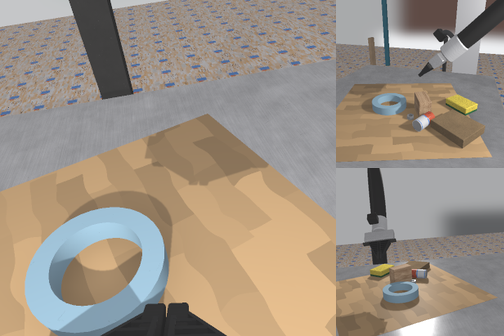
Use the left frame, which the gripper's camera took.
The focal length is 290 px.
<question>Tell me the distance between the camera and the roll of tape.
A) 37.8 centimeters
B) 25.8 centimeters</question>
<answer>B</answer>
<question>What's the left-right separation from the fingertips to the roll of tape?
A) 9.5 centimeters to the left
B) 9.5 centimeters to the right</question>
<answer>A</answer>
